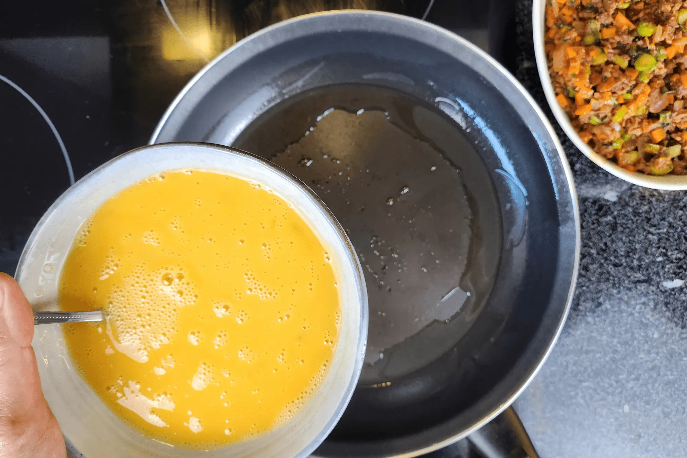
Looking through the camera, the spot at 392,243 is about 32 cm away.
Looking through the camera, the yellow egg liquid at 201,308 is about 27 cm away.
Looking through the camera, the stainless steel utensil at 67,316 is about 25 cm away.
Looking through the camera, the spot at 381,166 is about 32 cm away.
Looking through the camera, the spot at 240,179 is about 26 cm away.
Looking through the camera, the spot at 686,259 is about 34 cm away.
